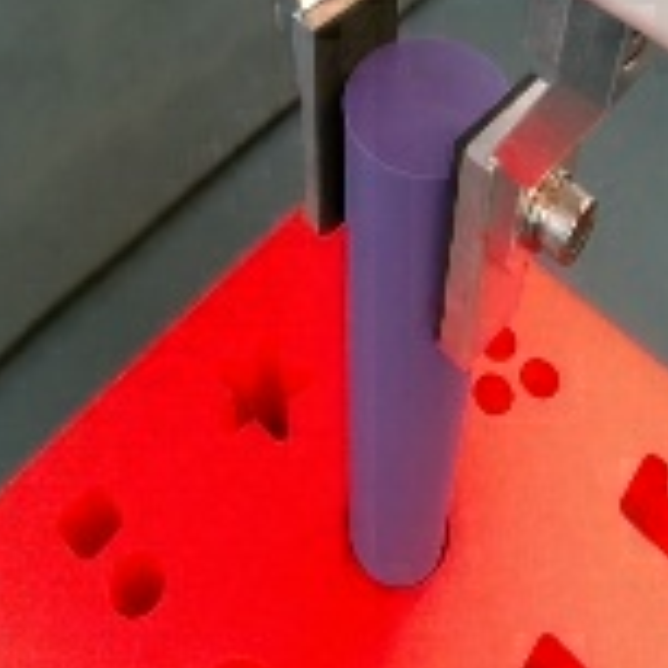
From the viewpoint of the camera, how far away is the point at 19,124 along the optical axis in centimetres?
33.2

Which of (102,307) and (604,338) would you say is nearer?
(604,338)

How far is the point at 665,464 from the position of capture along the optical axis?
24.8cm

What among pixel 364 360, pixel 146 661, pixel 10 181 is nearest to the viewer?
pixel 364 360

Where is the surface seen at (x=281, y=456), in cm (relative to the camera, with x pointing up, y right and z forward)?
(-3.4, -1.9, 24.8)

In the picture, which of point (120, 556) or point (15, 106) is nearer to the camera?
point (120, 556)

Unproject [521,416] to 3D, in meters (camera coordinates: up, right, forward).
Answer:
(-0.024, 0.072, 0.256)

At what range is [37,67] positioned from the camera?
1.103 ft

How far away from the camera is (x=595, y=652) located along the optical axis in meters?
0.213

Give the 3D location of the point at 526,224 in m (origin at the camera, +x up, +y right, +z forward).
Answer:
(0.014, 0.033, 0.115)

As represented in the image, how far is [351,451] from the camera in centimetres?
19.1

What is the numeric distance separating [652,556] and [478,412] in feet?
0.237

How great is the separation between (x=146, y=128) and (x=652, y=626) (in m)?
0.296

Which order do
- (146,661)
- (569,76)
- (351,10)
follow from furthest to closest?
(146,661)
(351,10)
(569,76)

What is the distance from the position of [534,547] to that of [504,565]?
1.2cm

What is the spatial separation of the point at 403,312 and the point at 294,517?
0.359ft

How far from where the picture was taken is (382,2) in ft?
0.457

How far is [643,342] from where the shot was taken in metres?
0.338

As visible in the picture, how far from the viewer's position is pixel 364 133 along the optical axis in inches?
5.10

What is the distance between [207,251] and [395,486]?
0.211m

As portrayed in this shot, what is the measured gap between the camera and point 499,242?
0.385ft

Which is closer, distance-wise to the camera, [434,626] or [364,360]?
[364,360]

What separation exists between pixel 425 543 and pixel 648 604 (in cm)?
8.2
